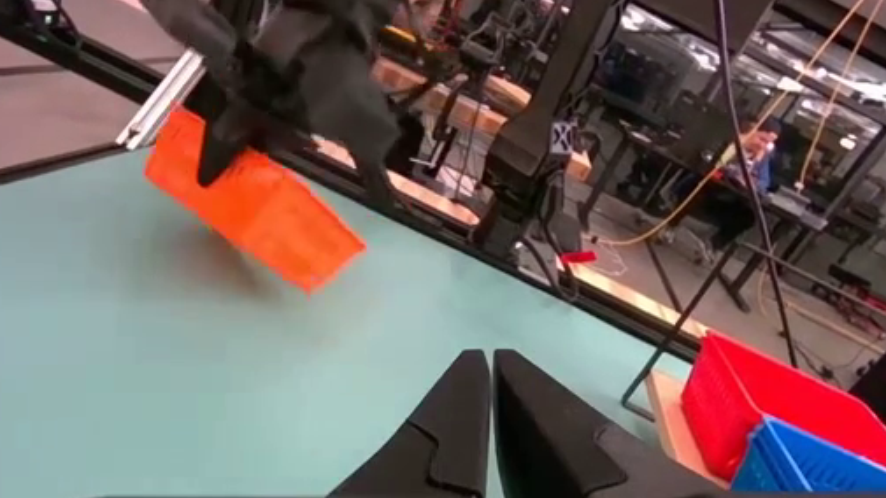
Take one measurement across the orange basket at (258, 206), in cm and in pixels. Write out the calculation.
Physical span ≈ 15.2 cm
Opposite edges: (159, 137), (344, 264)
Span in the image = √((344 − 159)² + (264 − 137)²) = 224 px
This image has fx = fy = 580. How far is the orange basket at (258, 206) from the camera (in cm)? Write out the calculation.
Distance from the camera = focal length × physical span ÷ span in the image = 580 × 15.2 ÷ 224 = 39.4 cm
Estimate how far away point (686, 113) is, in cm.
323.6
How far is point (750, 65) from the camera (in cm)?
332.7
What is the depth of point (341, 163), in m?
0.651
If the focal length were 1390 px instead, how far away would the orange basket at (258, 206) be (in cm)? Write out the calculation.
Distance from the camera = focal length × physical span ÷ span in the image = 1390 × 15.2 ÷ 224 = 94.3 cm
